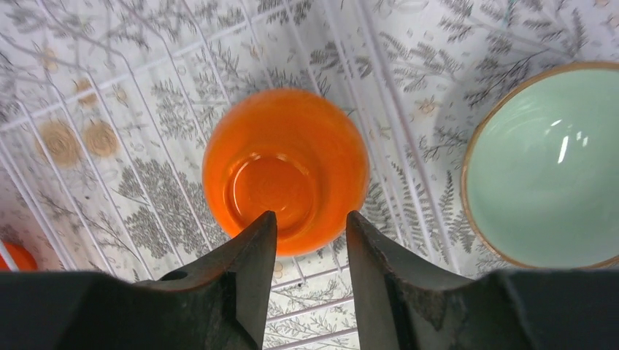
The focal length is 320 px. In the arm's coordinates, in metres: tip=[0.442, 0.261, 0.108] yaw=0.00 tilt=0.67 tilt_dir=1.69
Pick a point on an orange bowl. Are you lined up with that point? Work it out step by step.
Orange bowl: at (285, 165)
Going straight down, the gripper lands at: (315, 203)
Gap right in the picture ≈ -0.016 m
Gap up in the picture ≈ 0.021 m
Picture right, in the arm's axes = (cos(yaw), sin(yaw)) = (cos(0.00), sin(0.00)) = (1.000, 0.000)
Picture up, in the arm's axes = (-sin(yaw), cos(yaw)) = (0.000, 1.000)
Move = gap right × picture right + gap up × picture up = -0.016 × (1.000, 0.000) + 0.021 × (0.000, 1.000) = (-0.016, 0.021) m
Goal = tip + move = (0.442, 0.261) + (-0.016, 0.021) = (0.426, 0.282) m
Distance to move = √((-0.016)² + 0.021²) = 0.026 m
Lined up (within 0.02 m)? 0.026 ≥ 0.02, so no
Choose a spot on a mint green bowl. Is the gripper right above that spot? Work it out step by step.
Mint green bowl: at (540, 169)
Going straight down, the gripper lands at: (315, 203)
Gap right in the picture ≈ 0.152 m
Gap up in the picture ≈ 0.008 m
Picture right, in the arm's axes = (cos(yaw), sin(yaw)) = (cos(0.00), sin(0.00)) = (1.000, 0.000)
Picture up, in the arm's axes = (-sin(yaw), cos(yaw)) = (0.000, 1.000)
Move = gap right × picture right + gap up × picture up = 0.152 × (1.000, 0.000) + 0.008 × (0.000, 1.000) = (0.152, 0.008) m
Goal = tip + move = (0.442, 0.261) + (0.152, 0.008) = (0.594, 0.269) m
Distance to move = √(0.152² + 0.008²) = 0.152 m
Lined up (within 0.02 m)? 0.152 ≥ 0.02, so no
